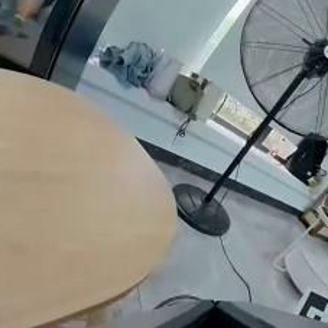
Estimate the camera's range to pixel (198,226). I'd estimate 4 ft.
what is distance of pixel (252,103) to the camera That's 5 ft.
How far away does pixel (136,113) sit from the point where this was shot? Approximately 4 ft.
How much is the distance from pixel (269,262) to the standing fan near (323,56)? About 4 ft apart.
